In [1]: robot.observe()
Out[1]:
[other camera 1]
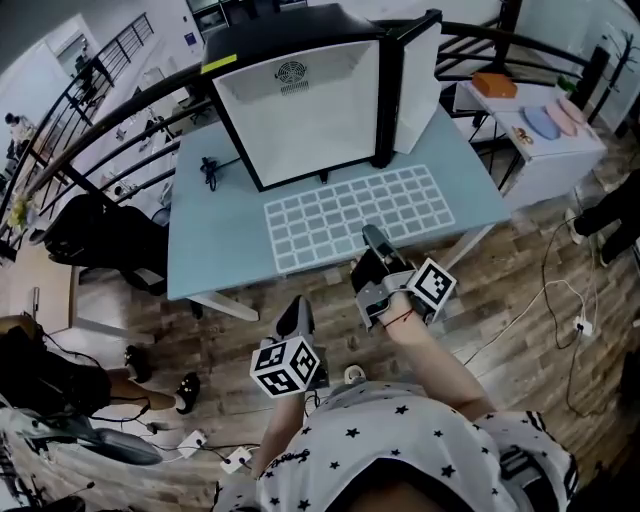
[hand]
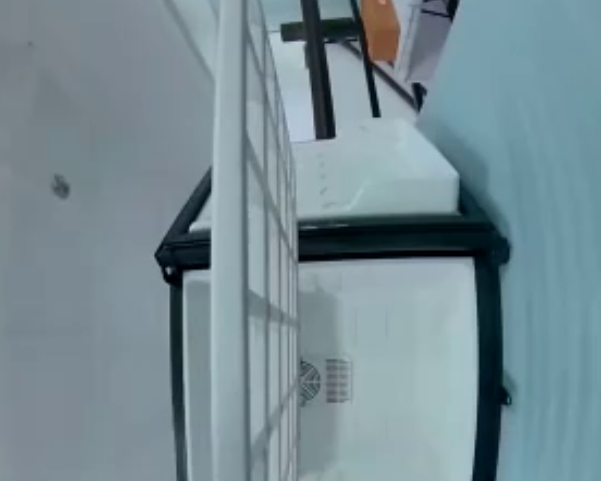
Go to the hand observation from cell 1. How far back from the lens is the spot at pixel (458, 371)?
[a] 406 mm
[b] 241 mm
[a] 406 mm
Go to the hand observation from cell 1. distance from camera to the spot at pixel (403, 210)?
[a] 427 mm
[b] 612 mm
[a] 427 mm
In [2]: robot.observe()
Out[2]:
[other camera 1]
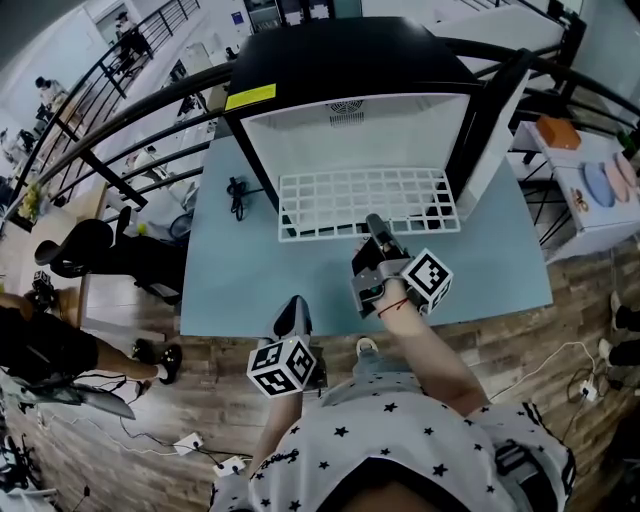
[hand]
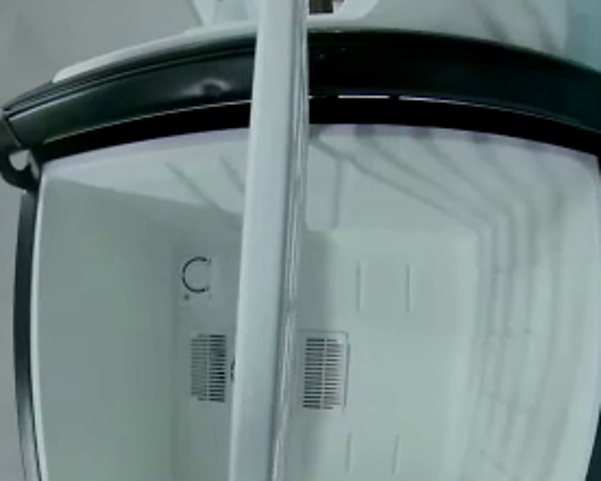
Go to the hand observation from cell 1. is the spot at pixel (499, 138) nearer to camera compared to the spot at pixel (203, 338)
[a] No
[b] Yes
[b] Yes
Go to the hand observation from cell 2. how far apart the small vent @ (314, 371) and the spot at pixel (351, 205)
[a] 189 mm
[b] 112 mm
[a] 189 mm
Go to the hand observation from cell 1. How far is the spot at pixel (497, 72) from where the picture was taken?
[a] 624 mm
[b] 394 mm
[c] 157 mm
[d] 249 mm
[b] 394 mm
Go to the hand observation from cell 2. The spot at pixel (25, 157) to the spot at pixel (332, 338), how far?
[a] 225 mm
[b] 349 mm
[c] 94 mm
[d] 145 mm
[b] 349 mm
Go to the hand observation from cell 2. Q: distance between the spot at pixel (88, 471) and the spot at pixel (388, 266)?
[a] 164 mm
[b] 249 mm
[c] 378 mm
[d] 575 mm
[c] 378 mm
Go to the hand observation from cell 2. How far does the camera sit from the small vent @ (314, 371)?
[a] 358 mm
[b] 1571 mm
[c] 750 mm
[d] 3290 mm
[a] 358 mm
